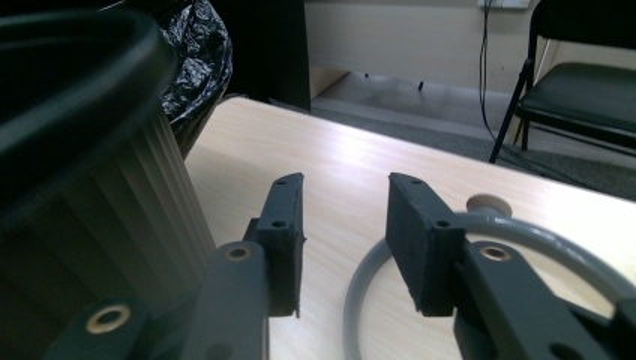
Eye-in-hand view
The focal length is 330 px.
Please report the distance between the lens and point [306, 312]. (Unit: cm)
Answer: Approx. 31.5 centimeters.
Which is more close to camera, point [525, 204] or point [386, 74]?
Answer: Point [525, 204].
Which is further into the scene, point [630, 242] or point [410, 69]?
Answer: Point [410, 69].
